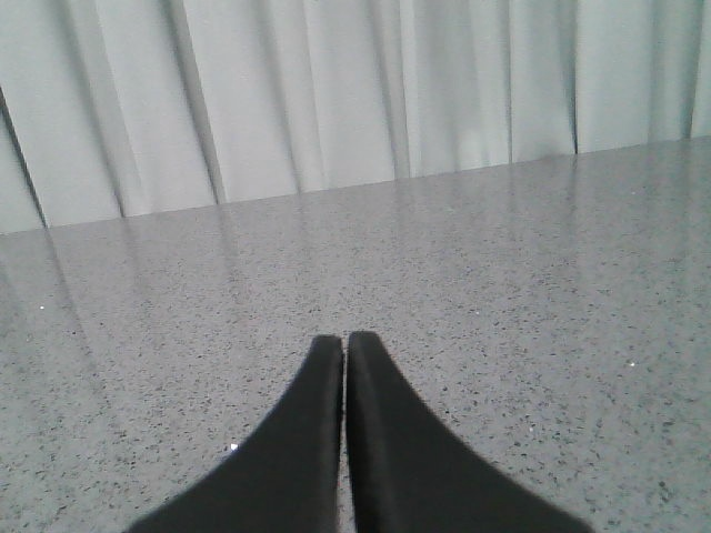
The distance between the lens and pixel (39,348) is 0.434 m.
Between pixel (357,398) and pixel (210,110), the one lying at greater depth is pixel (210,110).
When pixel (352,285) and pixel (513,398) are compared by camera distance, the farther is pixel (352,285).
Of the two, pixel (116,294) and pixel (133,495), the one nearest the camera is pixel (133,495).
Going straight from pixel (352,285) to pixel (116,294) covers 0.224 m.
